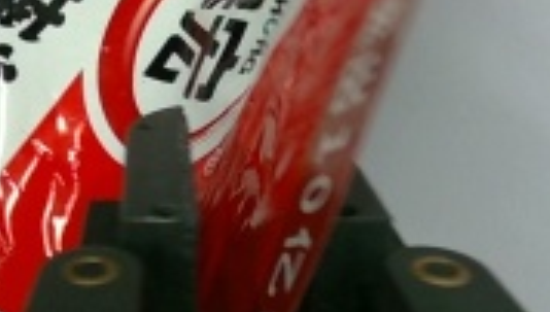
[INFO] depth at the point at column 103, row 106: 139 mm
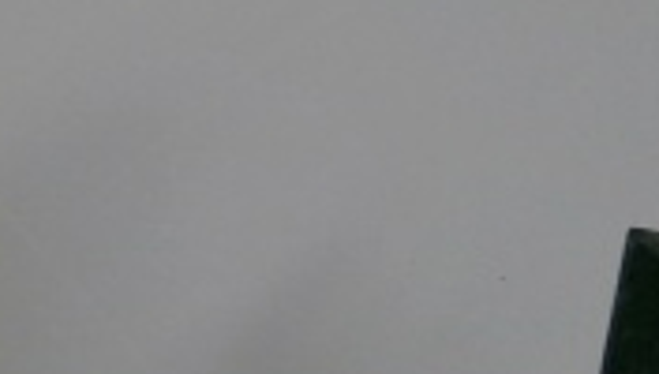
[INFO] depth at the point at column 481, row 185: 206 mm
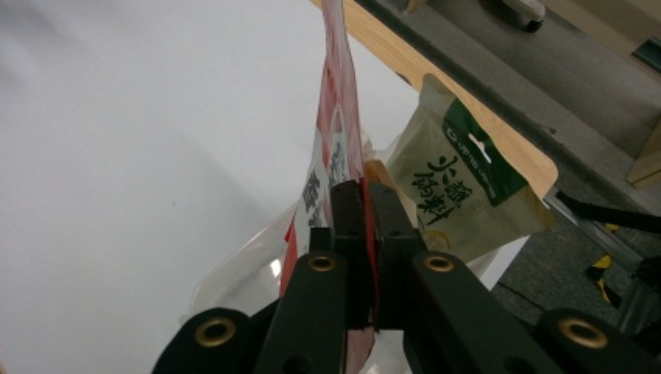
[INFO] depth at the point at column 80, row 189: 318 mm
